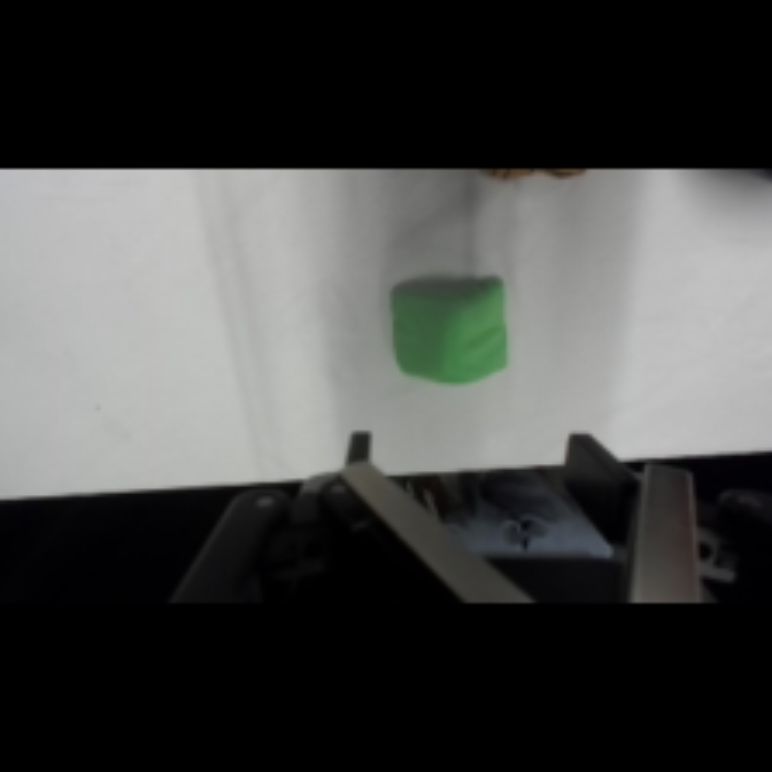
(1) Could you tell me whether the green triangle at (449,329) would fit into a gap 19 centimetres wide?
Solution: yes
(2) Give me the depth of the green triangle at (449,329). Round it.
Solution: 34 centimetres
